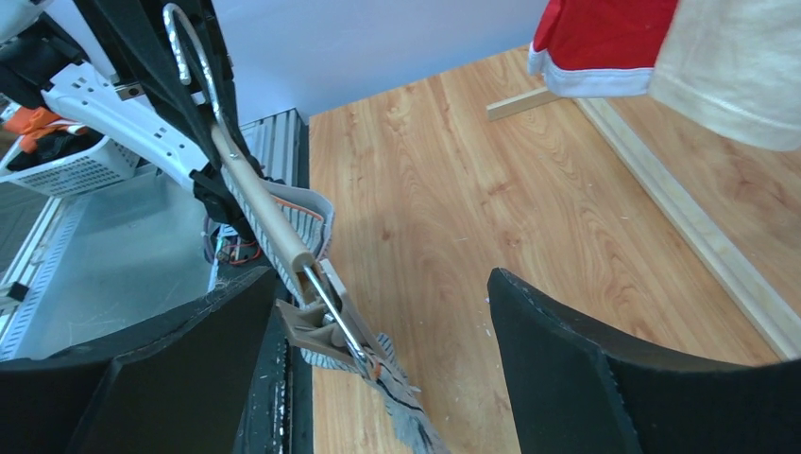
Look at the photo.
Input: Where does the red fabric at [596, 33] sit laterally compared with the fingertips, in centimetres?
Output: 12.6 cm right
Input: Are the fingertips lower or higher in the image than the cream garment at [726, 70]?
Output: lower
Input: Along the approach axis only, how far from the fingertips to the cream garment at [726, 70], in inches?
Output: 4.8 in
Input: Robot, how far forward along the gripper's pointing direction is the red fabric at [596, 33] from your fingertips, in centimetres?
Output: 16.4 cm
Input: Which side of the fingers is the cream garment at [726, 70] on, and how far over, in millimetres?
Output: 182 mm right
